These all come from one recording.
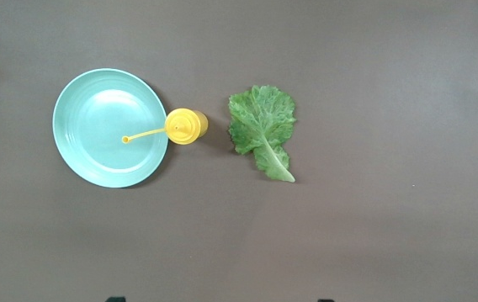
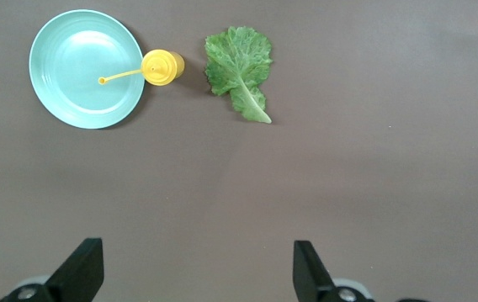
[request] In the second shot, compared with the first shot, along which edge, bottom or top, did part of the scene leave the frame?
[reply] top
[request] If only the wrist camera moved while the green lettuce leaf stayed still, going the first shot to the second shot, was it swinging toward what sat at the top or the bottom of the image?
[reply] the bottom
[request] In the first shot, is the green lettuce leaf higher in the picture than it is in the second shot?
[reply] no
